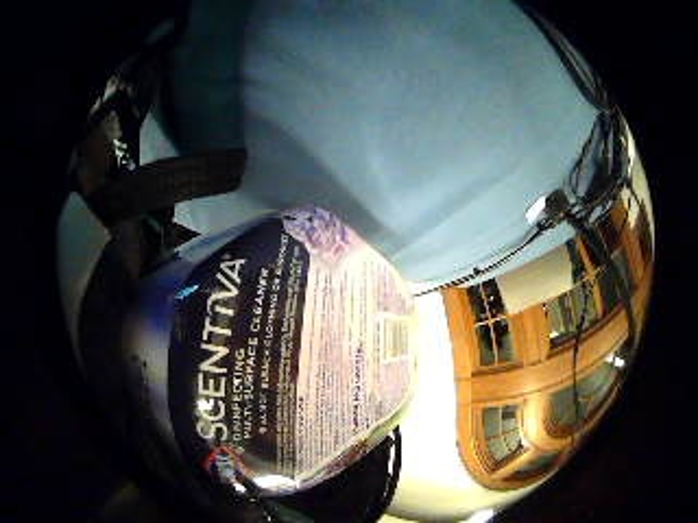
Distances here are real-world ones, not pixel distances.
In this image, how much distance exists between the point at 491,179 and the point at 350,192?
104mm

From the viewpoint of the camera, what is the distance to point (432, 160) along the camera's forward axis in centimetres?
8.5

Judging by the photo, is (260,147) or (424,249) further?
(424,249)

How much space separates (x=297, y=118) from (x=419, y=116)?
61mm

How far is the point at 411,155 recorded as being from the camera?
8.4 cm

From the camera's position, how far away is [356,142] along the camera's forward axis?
79mm

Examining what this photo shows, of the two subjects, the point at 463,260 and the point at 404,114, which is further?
the point at 463,260

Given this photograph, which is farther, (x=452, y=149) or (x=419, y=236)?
(x=419, y=236)

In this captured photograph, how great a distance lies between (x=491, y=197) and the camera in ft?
0.338

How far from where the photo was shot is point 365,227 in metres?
0.147

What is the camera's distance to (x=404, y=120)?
0.217 feet

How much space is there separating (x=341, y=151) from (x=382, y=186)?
0.037 meters

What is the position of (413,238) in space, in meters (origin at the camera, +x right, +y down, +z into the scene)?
(0.060, -0.013, 0.161)

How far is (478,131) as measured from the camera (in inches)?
2.47

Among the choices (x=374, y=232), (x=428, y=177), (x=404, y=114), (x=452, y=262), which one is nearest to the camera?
(x=404, y=114)

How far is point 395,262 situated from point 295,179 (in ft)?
0.516

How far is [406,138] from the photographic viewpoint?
0.075m

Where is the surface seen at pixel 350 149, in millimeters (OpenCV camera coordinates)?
(-2, -57, 82)

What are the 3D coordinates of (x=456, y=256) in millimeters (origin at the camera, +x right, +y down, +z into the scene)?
(133, 5, 193)

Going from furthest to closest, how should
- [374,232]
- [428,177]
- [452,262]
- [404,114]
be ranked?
1. [452,262]
2. [374,232]
3. [428,177]
4. [404,114]

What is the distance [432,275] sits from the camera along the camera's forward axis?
25.4 centimetres

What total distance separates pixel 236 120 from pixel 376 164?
8.5 cm

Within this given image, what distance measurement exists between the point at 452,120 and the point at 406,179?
0.152 ft
